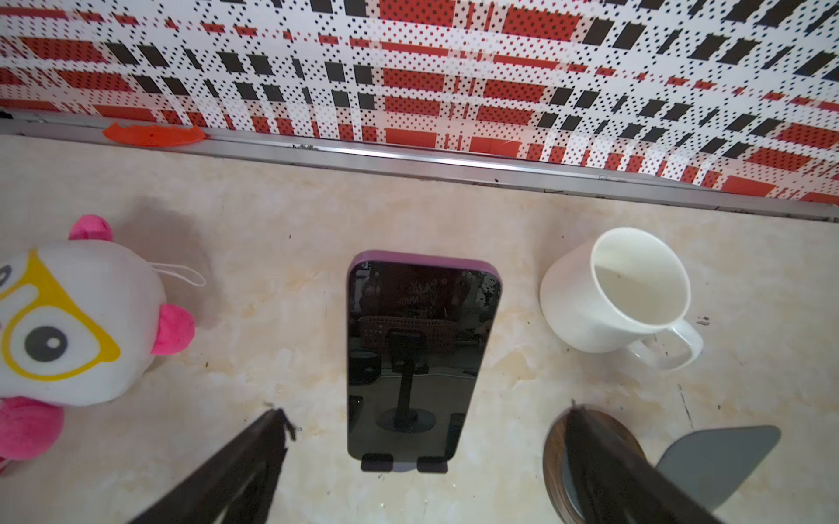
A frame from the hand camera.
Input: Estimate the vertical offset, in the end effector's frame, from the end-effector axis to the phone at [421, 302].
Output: 1 cm up.
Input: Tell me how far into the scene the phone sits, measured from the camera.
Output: Looks like 14 cm.
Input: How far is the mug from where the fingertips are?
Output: 26 cm, roughly.
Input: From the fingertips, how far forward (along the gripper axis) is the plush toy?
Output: The plush toy is 10 cm ahead.
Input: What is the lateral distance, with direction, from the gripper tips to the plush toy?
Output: Approximately 23 cm left.
